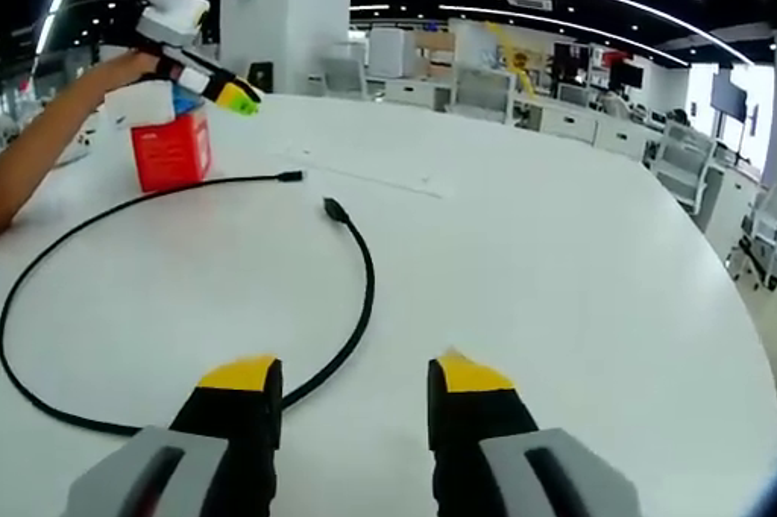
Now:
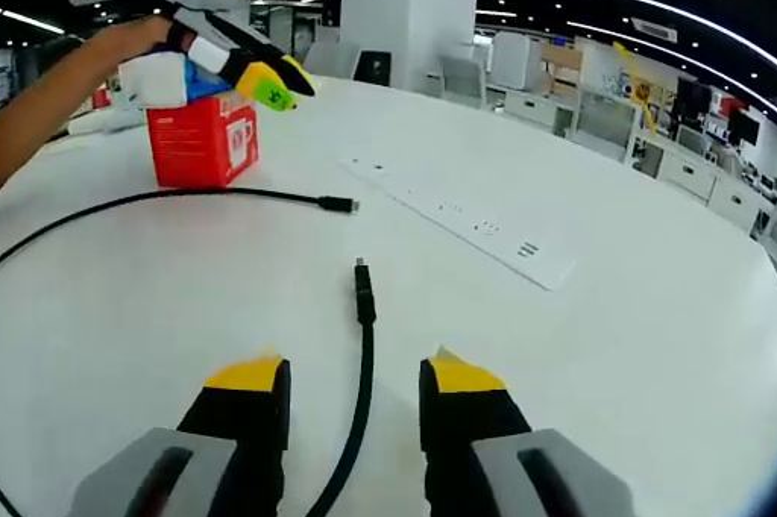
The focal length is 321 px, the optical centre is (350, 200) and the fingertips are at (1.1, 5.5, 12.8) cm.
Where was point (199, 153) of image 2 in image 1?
[179, 159]
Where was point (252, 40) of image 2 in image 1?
[213, 66]
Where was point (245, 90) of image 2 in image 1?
[224, 104]
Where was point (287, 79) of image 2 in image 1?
[248, 93]
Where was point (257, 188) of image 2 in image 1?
[225, 178]
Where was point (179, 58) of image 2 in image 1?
[167, 84]
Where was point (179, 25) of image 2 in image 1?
[167, 59]
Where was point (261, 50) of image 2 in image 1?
[223, 73]
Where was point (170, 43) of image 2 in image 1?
[159, 73]
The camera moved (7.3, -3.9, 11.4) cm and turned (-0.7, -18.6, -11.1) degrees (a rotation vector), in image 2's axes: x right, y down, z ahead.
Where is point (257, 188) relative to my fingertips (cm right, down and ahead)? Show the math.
Same point in image 1: (225, 178)
Lens distortion: small
Corrected for the turn = (225, 178) rotated by (0.7, 18.6, 11.1) degrees = (341, 163)
Parallax in x = 341 − 257 = 84 px
Pixels from centre = 341 − 350 = -9 px
Depth = (focal length × move right − pixels from centre × move ahead) / parallax = (321 × 7.3 − (-9) × 11.4) / 84 = (2343.3 − (-102.6)) / 84 = 2445.9 / 84 = 29.1 cm
Right of the camera ≈ -8.7 cm
Down from the camera ≈ -1.1 cm
From the fingertips = (right, down, depth) − fingertips = (-8.7, -1.1, 29.1) − (1.1, 5.5, 12.8) = (-9.8, -6.6, 16.3) cm
Would the fingertips close on that exact spot? no
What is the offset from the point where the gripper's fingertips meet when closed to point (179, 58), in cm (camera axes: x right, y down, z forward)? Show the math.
Same point in image 1: (167, 84)
Lens distortion: significant, but it mostly cancels in the depth
Corrected for the turn = (167, 84) rotated by (0.7, 18.6, 11.1) degrees = (308, 72)
Parallax in x = 308 − 179 = 129 px
Pixels from centre = 308 − 350 = -42 px
Depth = (focal length × move right − pixels from centre × move ahead) / parallax = (321 × 7.3 − (-42) × 11.4) / 129 = (2343.3 − (-478.8)) / 129 = 2822.1 / 129 = 21.9 cm
Right of the camera ≈ -14.1 cm
Down from the camera ≈ -11.8 cm
From the fingertips = (right, down, depth) − fingertips = (-14.1, -11.8, 21.9) − (1.1, 5.5, 12.8) = (-15.2, -17.3, 9.1) cm
Would the fingertips close on that exact spot? no
